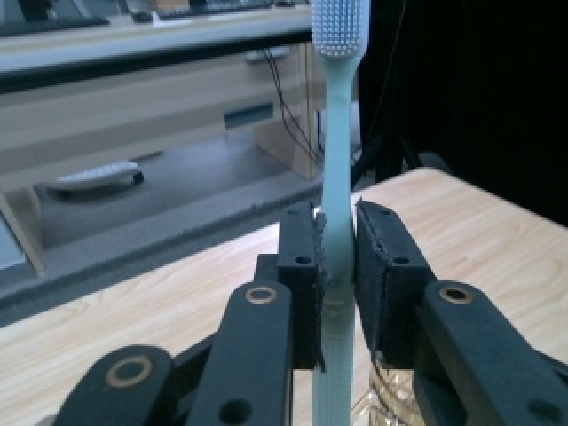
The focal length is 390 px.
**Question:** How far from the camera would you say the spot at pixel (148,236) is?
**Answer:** 5.0 feet

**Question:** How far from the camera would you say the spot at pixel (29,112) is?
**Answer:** 3.9 feet

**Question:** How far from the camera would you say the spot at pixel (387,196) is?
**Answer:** 1.7 feet

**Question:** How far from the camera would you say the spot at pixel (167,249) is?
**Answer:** 4.8 feet

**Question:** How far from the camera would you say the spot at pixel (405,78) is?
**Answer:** 4.5 feet

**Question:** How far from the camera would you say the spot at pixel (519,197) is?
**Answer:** 4.0 feet

